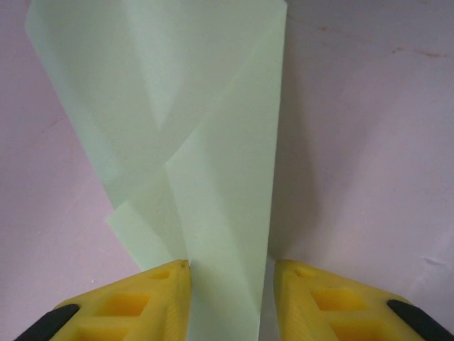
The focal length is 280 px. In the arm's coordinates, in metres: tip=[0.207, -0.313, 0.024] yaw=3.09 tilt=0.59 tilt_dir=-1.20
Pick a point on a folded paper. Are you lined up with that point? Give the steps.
Folded paper: pixel (213, 142)
Where the gripper would land: (238, 267)
Gap right in the image ≈ -0.008 m
Gap up in the image ≈ 0.047 m
Image right, in the arm's axes = (cos(yaw), sin(yaw)) = (cos(3.09), sin(3.09)) = (-0.999, 0.052)
Image up, in the arm's axes = (-sin(yaw), cos(yaw)) = (-0.052, -0.999)
Move = gap right · image right + gap up · image up = -0.008 · (-0.999, 0.052) + 0.047 · (-0.052, -0.999) = (0.006, -0.047) m
Target = tip + move = (0.207, -0.313) + (0.006, -0.047) = (0.213, -0.360) m
Distance to move = √(0.006² + (-0.047)²) = 0.047 m
Lined up (within 0.02 m)? 0.047 ≥ 0.02, so no
